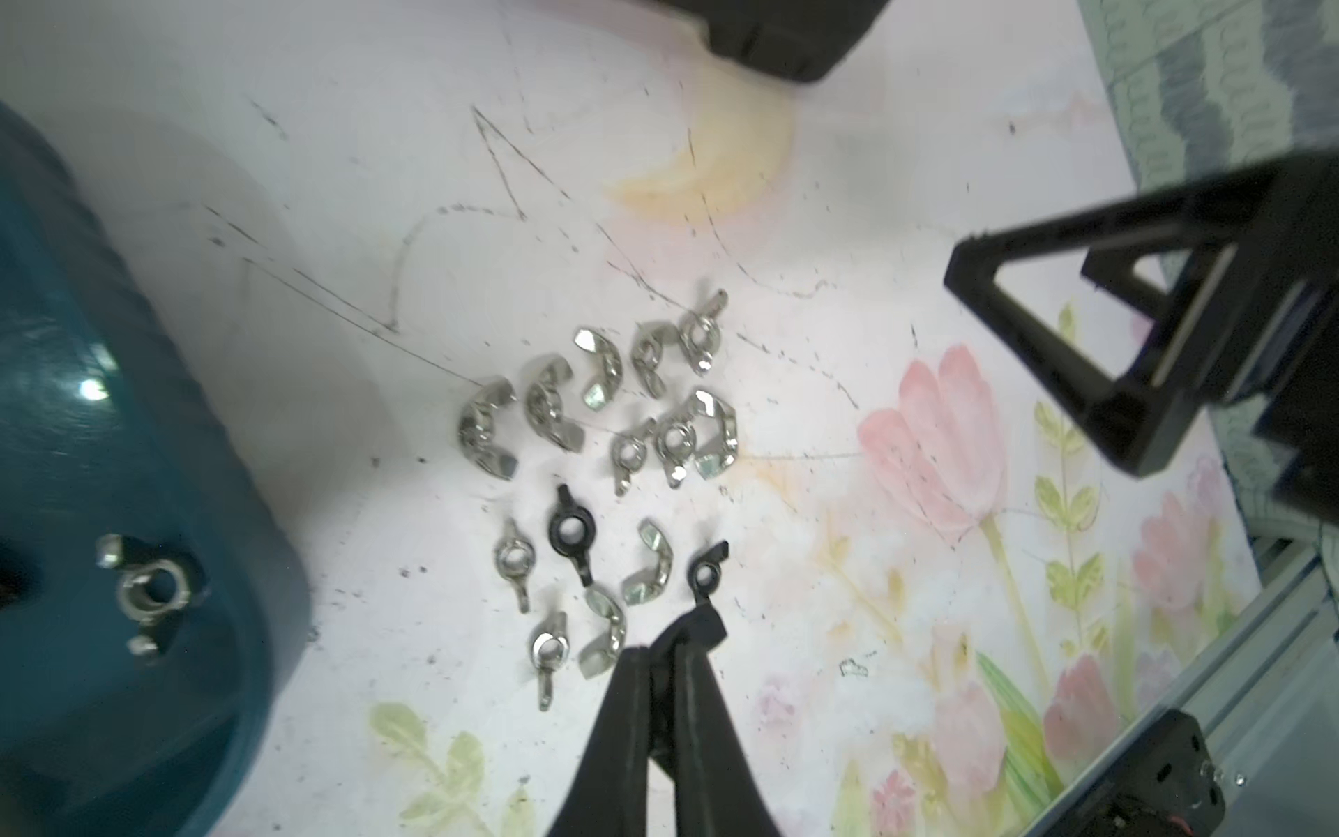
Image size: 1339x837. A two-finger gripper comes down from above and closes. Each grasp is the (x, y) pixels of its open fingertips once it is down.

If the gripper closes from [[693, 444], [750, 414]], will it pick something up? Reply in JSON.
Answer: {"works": true}

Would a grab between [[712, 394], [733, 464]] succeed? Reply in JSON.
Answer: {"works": false, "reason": "slips"}

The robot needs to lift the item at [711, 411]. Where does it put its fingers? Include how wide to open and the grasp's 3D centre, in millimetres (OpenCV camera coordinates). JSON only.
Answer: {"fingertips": [[690, 439], [751, 412]], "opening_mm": 35, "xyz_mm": [29, 7, 230]}

